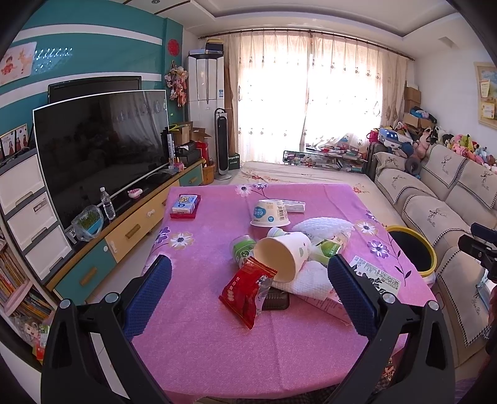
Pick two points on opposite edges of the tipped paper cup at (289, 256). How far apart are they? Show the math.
Real size ≈ 6.3 cm
Endpoints: (272, 236), (300, 270)
Size in the image = √((300 - 272)² + (270 - 236)²) = 44 px
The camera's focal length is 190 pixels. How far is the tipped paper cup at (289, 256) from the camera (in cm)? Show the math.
Distance from the camera = focal length × real size / size in the image = 190 × 6.3 / 44 = 27.2 cm
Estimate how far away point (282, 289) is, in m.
0.264
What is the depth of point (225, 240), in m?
0.421
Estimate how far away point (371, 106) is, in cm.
218.0
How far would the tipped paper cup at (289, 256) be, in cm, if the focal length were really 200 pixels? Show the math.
Distance from the camera = focal length × real size / size in the image = 200 × 6.3 / 44 = 28.6 cm
